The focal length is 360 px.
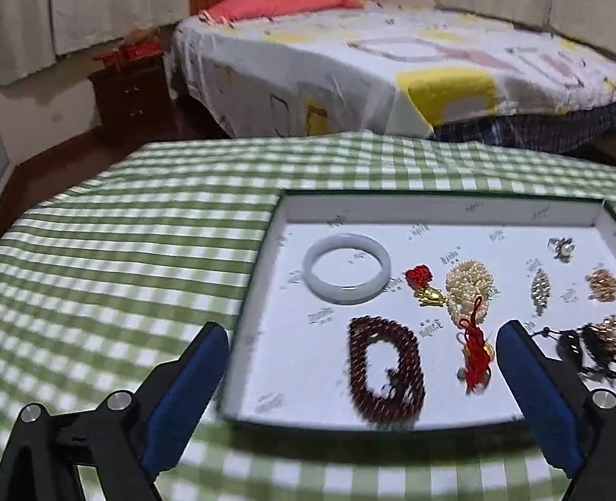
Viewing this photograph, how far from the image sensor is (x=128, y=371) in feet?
0.750

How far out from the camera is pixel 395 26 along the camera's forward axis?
3.264 feet

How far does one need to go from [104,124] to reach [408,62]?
183.6cm

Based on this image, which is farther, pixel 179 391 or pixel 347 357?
pixel 347 357

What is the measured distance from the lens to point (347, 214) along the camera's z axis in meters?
0.324

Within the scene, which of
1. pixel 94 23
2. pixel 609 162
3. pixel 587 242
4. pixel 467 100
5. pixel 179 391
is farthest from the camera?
pixel 94 23

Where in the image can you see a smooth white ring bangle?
(347, 266)

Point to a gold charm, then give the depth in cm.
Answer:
(431, 299), 24.9 cm

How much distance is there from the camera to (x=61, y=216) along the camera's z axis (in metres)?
0.399

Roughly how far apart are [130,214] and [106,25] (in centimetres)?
205.9

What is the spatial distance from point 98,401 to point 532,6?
1984 mm

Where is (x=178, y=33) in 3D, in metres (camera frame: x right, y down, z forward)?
(-0.836, -1.271, 1.767)

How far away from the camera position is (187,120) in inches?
78.80

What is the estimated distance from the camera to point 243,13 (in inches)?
63.67

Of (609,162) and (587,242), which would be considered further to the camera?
(609,162)

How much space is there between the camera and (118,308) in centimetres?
27.4

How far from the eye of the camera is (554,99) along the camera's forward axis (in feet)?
2.103

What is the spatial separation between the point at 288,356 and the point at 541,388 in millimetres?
177

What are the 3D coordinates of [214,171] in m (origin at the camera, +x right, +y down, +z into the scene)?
(-0.115, -0.094, 0.419)
